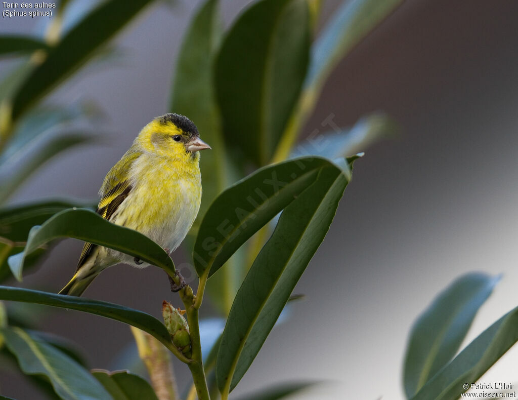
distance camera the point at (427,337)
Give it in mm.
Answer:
484 millimeters.
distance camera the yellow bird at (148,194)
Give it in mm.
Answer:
444 millimeters.
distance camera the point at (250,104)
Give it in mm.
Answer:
529 millimeters.
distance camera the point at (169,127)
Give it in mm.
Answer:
493 millimeters.
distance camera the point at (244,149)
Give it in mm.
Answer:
541 millimeters.
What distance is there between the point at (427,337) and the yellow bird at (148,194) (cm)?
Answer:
17.2 centimeters.
